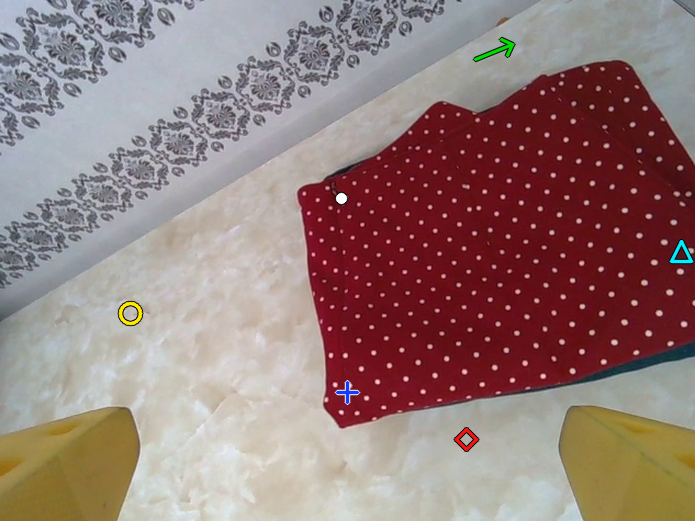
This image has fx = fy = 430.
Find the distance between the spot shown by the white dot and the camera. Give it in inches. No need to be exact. 13 inches.
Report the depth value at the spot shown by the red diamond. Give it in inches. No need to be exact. Close to 11 inches.
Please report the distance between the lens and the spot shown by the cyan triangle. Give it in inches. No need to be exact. Roughly 9 inches.
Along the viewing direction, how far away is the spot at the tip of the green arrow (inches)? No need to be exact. About 16 inches from the camera.
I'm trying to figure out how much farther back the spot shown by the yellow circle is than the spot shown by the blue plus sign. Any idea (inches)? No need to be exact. Depth difference is 10 inches.
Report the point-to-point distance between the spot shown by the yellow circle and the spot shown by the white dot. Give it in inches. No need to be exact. They're about 13 inches apart.
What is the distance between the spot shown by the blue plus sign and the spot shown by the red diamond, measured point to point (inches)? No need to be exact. About 4 inches apart.
